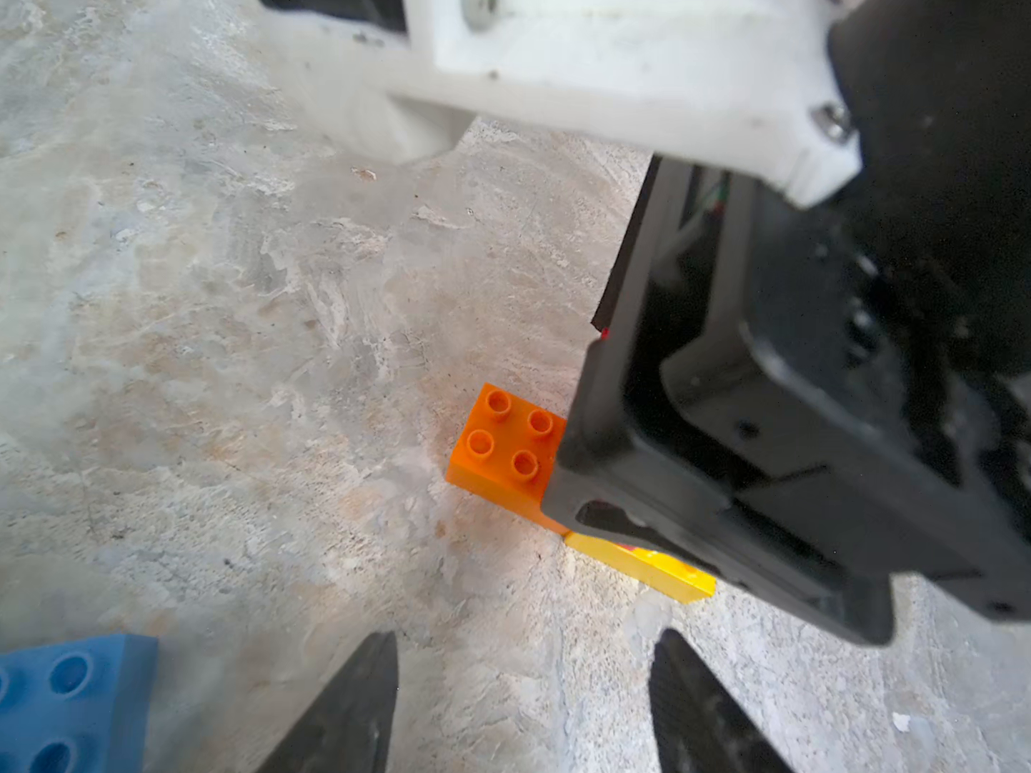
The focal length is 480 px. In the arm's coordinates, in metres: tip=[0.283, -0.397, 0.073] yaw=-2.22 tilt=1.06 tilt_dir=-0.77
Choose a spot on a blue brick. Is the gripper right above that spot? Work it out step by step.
Blue brick: pixel (51, 709)
Where the gripper would land: (488, 666)
Gap right in the image ≈ -0.105 m
Gap up in the image ≈ -0.009 m
Image right, in the arm's axes = (cos(yaw), sin(yaw)) = (cos(-2.22), sin(-2.22)) = (-0.605, -0.797)
Image up, in the arm's axes = (-sin(yaw), cos(yaw)) = (0.797, -0.605)
Move = gap right × image right + gap up × image up = -0.105 × (-0.605, -0.797) + (-0.009) × (0.797, -0.605) = (0.056, 0.089) m
New position = tip + move = (0.283, -0.397) + (0.056, 0.089) = (0.339, -0.308) m
Length of the move = √(0.056² + 0.089²) = 0.105 m
Lined up (within 0.02 m)? 0.105 ≥ 0.02, so no
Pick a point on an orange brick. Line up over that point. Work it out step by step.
Orange brick: pixel (513, 432)
Where the gripper would land: (488, 666)
Gap right in the image ≈ 0.004 m
Gap up in the image ≈ 0.064 m
Image right, in the arm's axes = (cos(yaw), sin(yaw)) = (cos(-2.22), sin(-2.22)) = (-0.605, -0.797)
Image up, in the arm's axes = (-sin(yaw), cos(yaw)) = (0.797, -0.605)
Move = gap right × image right + gap up × image up = 0.004 × (-0.605, -0.797) + 0.064 × (0.797, -0.605) = (0.049, -0.042) m
New position = tip + move = (0.283, -0.397) + (0.049, -0.042) = (0.332, -0.439) m
Length of the move = √(0.049² + (-0.042)²) = 0.065 m
Lined up before the move (within 0.02 m)? 0.065 ≥ 0.02, so no
